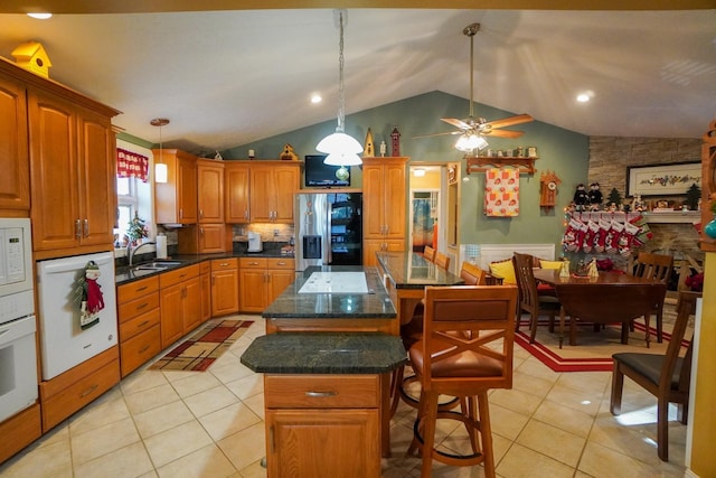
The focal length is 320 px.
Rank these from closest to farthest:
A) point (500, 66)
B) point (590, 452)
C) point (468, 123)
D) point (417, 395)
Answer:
1. point (590, 452)
2. point (417, 395)
3. point (468, 123)
4. point (500, 66)

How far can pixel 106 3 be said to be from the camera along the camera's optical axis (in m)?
1.37

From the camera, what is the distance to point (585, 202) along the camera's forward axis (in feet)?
15.3

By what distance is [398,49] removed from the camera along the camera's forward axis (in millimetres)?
3174

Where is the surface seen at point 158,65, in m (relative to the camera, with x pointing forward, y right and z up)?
(2.45, -1.52, 1.32)

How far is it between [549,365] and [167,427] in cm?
312

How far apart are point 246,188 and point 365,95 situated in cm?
205

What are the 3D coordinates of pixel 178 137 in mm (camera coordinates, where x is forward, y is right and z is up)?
(3934, -2202, 1249)

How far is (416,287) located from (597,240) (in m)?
4.34

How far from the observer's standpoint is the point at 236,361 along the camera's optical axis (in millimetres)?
3018

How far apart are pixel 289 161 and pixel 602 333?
447 centimetres

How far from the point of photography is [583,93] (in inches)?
143

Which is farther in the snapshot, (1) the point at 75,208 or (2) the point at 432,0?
(1) the point at 75,208

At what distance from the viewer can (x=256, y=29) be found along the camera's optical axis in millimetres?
2281

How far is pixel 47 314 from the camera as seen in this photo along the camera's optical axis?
1924 mm

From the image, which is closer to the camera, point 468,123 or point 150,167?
point 468,123

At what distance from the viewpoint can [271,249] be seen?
481cm

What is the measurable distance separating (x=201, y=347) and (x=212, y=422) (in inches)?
55.1

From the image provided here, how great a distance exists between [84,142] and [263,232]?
8.84 ft

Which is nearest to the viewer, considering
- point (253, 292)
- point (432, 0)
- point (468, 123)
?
point (432, 0)

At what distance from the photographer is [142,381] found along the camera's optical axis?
8.69 ft

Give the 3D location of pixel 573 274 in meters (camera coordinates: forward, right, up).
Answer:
(3.71, 2.49, -0.41)
